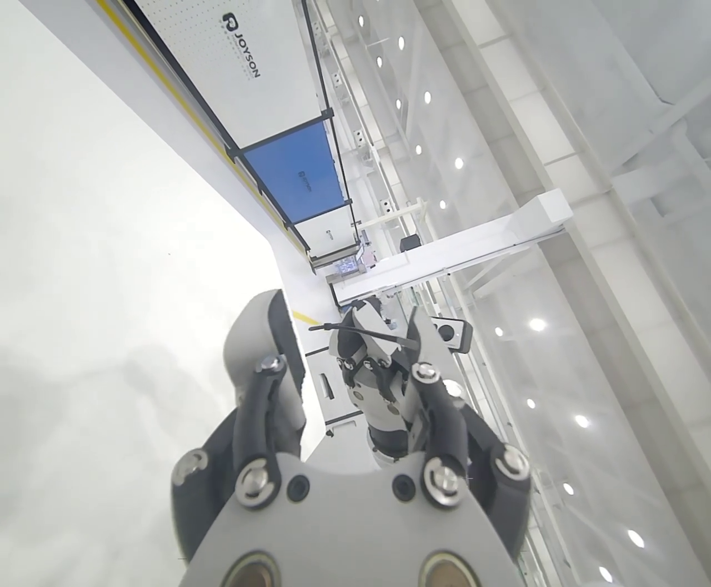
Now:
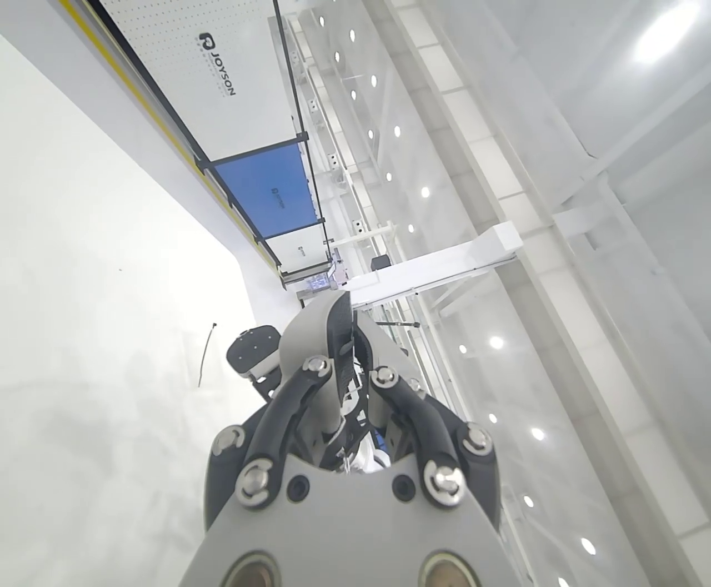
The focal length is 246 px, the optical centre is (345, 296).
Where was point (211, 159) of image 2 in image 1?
[240, 146]
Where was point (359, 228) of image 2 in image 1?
[386, 207]
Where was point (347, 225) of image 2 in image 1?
[374, 205]
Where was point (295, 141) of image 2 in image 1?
[320, 119]
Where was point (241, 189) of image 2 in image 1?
[269, 174]
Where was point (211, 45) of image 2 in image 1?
[234, 26]
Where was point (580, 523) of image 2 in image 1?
[627, 515]
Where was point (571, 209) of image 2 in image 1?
[635, 170]
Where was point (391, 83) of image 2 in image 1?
[420, 42]
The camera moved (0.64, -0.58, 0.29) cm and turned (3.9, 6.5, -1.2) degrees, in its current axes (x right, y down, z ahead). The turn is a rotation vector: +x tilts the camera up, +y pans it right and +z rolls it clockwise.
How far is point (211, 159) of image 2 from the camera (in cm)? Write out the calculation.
Same point in image 1: (240, 146)
Lens distortion: small
Without the rotation = (240, 146) rotated by (-3.9, -6.5, 1.2) degrees = (213, 158)
Disparity in x = 213 - 211 = 2 px, too small to triangulate
Depth by eye ≈ 140.0 cm
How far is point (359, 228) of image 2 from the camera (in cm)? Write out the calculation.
Same point in image 1: (386, 207)
Lens distortion: small
Without the rotation = (386, 207) rotated by (-3.9, -6.5, 1.2) degrees = (359, 227)
Disparity in y = 227 - 228 = -1 px, too small to triangulate
Depth by eye ≈ 443.2 cm
